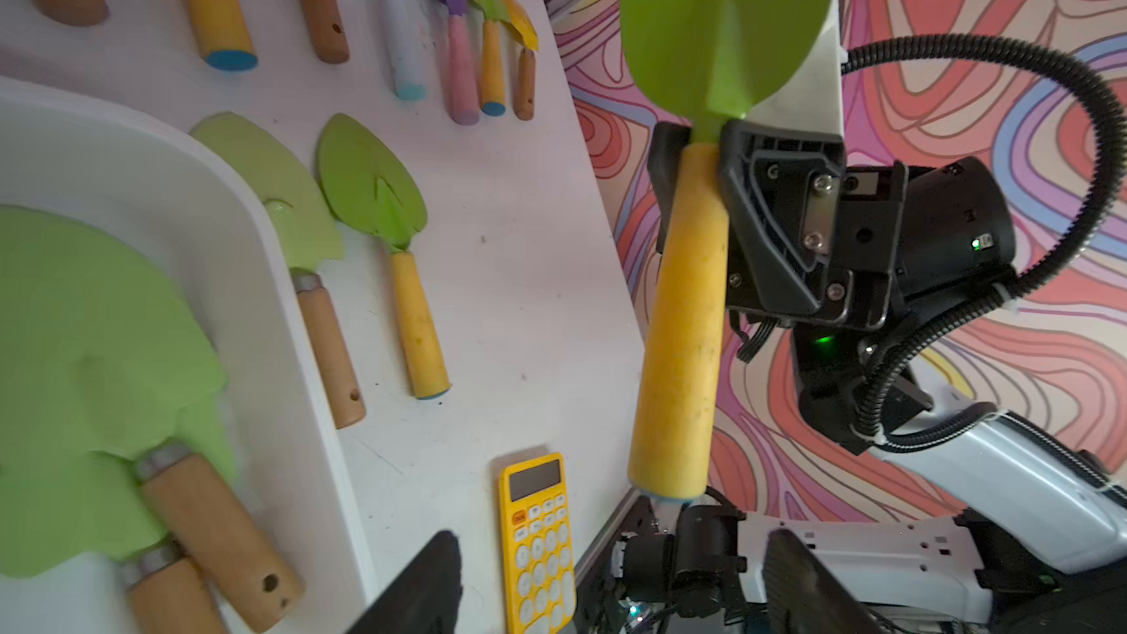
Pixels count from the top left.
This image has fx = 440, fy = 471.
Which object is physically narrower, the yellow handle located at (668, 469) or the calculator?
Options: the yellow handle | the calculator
the yellow handle
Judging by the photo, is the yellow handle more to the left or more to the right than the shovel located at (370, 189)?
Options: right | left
right
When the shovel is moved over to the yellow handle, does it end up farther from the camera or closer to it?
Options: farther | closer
closer
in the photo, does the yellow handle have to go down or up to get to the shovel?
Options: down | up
up
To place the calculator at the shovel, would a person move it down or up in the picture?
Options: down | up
up
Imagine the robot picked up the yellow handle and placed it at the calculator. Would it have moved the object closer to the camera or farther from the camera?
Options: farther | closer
farther
